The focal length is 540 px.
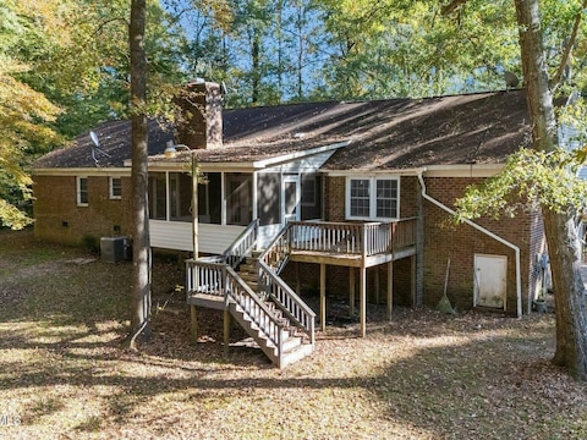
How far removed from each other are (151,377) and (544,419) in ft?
21.7

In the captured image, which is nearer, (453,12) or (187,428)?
(187,428)

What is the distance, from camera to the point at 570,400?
8270mm

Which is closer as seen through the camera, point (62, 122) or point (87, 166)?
point (87, 166)

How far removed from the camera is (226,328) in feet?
36.3

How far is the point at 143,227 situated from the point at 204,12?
16.2 ft

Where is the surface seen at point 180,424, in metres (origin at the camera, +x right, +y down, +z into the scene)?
(-1.65, 2.99, 7.94)

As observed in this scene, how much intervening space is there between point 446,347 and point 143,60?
879cm

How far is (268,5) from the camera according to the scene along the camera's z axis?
109 ft

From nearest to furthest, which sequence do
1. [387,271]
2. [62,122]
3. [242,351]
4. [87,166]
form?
[242,351] → [387,271] → [87,166] → [62,122]

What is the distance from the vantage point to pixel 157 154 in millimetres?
18750

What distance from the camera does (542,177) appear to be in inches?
316

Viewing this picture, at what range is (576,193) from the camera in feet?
26.6

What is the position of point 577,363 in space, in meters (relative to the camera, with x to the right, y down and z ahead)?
(4.83, 2.44, 8.93)

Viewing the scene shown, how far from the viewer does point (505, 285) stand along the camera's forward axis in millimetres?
13277

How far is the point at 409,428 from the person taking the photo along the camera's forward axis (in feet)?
24.9

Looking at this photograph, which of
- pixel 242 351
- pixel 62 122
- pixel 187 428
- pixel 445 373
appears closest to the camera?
pixel 187 428

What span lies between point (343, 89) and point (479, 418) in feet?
81.9

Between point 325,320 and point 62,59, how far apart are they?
8.41m

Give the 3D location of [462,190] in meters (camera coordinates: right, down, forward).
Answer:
(4.35, -0.77, 13.61)

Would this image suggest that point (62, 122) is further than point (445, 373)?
Yes

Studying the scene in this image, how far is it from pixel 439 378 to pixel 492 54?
1156 centimetres

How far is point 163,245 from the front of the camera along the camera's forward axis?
15965mm
